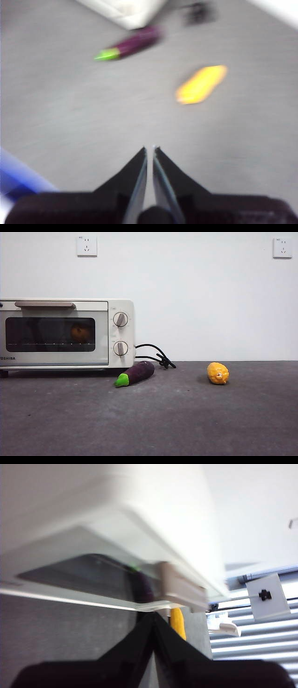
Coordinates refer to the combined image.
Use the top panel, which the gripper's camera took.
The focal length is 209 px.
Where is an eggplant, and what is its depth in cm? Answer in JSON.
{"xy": [131, 44], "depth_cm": 49.6}
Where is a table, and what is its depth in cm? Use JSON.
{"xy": [70, 107], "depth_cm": 43.8}
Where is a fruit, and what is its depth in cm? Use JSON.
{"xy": [201, 84], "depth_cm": 47.8}
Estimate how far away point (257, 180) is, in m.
0.452
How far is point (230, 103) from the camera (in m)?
0.520
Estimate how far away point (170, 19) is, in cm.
59.8
